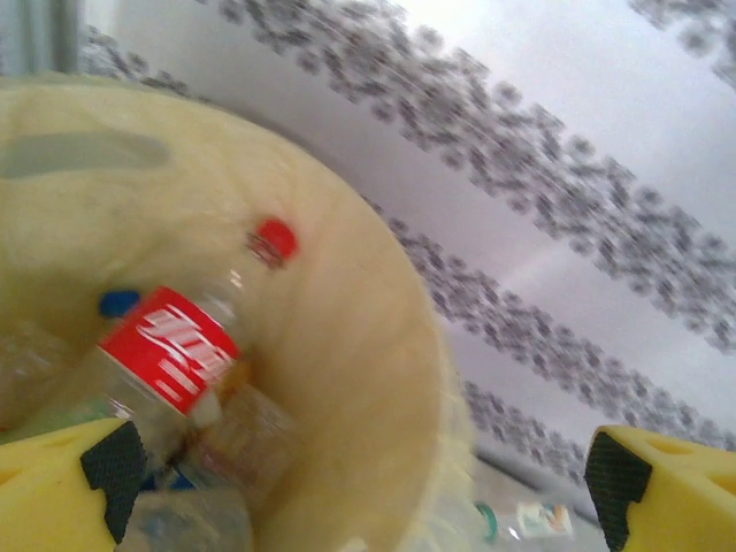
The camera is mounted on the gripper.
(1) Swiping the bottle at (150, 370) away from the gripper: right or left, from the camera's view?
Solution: Left
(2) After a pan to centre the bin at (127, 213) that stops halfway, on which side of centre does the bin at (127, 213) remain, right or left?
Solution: Left
